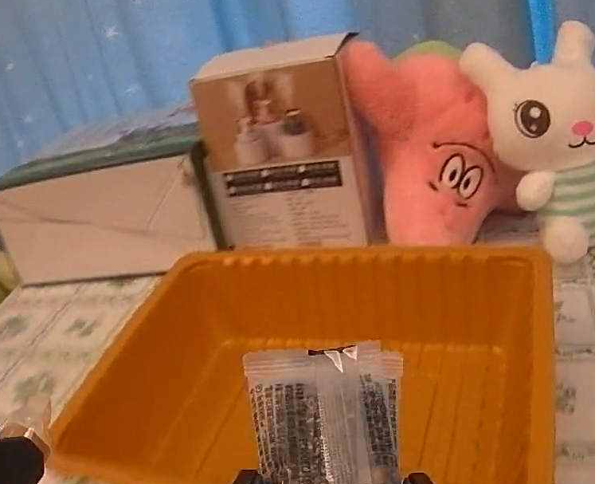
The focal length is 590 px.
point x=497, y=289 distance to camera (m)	0.370
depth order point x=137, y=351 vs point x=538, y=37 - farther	point x=538, y=37
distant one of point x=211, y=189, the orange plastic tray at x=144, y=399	point x=211, y=189
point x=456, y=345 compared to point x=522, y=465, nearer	point x=522, y=465
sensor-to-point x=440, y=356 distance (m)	0.390
